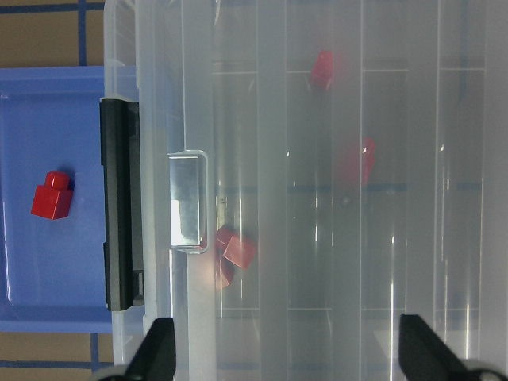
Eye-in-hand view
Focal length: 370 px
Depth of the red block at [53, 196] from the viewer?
0.450 m
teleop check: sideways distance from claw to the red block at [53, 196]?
0.262 m to the left
